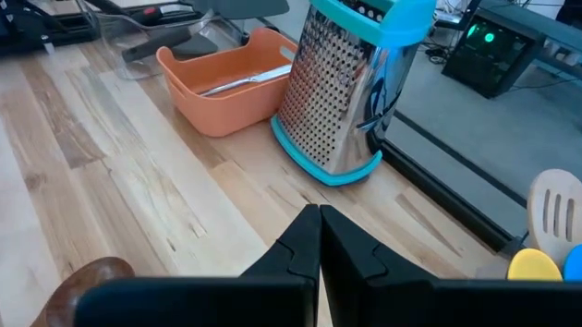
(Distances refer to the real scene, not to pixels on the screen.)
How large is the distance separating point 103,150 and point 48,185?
0.232ft

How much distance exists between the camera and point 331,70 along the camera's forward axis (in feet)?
1.04

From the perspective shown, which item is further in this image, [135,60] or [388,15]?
[135,60]

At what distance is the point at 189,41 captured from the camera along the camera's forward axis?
0.52m

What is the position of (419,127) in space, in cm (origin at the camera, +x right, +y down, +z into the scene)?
(87.2, -24.7, 203.4)

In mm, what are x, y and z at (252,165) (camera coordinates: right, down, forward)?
(-51, 3, 405)

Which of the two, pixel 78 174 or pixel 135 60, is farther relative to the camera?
pixel 135 60

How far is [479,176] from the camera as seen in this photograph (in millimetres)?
1783

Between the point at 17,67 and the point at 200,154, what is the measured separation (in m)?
0.34

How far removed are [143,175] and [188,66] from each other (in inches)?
7.30

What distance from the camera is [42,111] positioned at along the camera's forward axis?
411 mm

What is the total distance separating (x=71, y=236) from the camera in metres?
0.30

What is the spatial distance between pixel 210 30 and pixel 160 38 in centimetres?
8.5

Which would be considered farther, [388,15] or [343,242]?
[388,15]

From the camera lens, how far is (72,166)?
0.36 metres

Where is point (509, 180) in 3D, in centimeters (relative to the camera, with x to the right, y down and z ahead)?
(131.9, 10.3, 180.2)

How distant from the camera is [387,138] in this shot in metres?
0.46

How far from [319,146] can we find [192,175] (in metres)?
0.16

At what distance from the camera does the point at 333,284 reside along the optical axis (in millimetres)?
82

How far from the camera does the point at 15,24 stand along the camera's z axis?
0.47 m

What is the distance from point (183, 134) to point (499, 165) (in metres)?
2.07

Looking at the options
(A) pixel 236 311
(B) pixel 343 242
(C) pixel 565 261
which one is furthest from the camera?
(C) pixel 565 261

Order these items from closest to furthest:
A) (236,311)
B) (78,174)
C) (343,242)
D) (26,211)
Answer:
(236,311) < (343,242) < (26,211) < (78,174)
